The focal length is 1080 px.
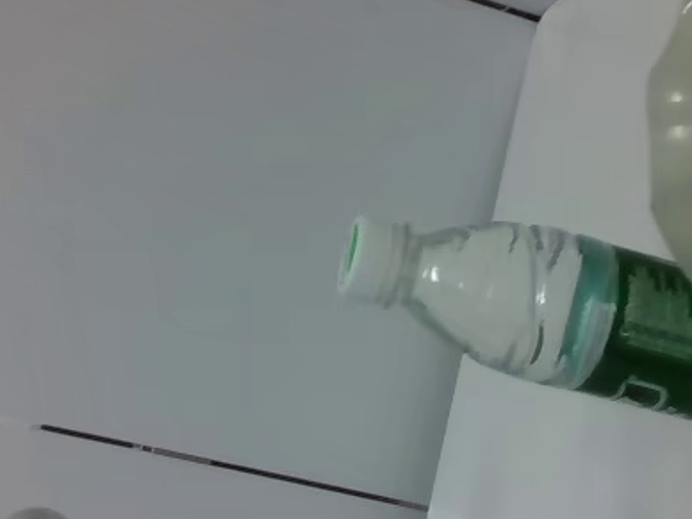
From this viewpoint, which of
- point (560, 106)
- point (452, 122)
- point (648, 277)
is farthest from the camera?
point (452, 122)

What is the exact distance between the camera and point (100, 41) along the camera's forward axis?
808 mm

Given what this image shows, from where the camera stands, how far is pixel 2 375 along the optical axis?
0.789 metres

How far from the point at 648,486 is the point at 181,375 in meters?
0.410

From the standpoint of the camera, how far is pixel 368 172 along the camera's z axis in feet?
2.773

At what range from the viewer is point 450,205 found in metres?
0.858

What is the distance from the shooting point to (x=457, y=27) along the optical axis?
858 millimetres

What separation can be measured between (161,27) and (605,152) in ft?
1.152

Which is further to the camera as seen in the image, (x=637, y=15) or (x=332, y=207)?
(x=332, y=207)

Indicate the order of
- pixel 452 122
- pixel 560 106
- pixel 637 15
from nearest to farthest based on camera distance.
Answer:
pixel 637 15 → pixel 560 106 → pixel 452 122

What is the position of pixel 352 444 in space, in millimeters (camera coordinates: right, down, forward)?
(5, 145, 838)

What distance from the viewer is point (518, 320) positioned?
1.289 feet

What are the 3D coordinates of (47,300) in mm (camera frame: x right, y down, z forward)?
(-218, 30, 797)

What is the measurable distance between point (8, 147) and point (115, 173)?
0.076 meters

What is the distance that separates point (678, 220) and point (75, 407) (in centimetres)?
51.4

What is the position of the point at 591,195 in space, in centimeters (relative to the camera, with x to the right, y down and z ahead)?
(15.2, -4.0, 66.5)

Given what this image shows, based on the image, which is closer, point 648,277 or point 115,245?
point 648,277

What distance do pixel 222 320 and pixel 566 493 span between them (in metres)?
0.327

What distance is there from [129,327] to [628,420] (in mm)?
406

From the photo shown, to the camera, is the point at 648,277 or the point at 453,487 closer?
the point at 648,277

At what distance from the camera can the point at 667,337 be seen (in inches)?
15.45

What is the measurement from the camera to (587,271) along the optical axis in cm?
39.3

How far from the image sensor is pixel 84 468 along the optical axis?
799mm
